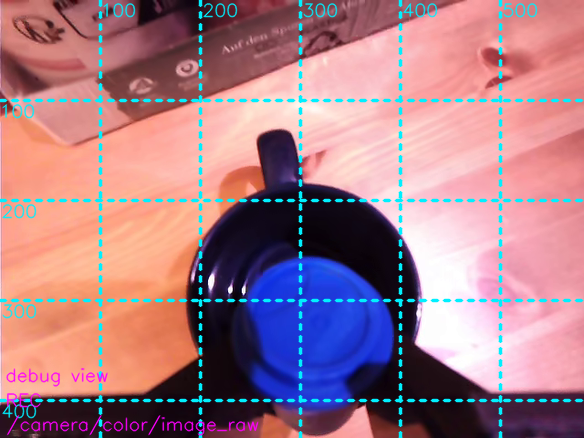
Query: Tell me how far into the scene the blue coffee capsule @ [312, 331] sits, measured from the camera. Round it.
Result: Roughly 3 inches.
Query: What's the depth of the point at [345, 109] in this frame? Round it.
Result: Roughly 10 inches.
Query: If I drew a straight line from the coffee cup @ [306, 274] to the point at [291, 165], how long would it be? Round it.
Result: Roughly 4 inches.
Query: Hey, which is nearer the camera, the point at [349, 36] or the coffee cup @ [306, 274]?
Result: The coffee cup @ [306, 274].
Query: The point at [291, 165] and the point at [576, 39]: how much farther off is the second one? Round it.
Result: Roughly 3 inches.
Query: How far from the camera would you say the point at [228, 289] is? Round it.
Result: Roughly 8 inches.
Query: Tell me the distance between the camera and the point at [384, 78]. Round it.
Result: Roughly 11 inches.
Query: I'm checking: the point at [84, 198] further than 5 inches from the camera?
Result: Yes.
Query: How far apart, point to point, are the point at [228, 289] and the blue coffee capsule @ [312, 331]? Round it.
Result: Roughly 5 inches.
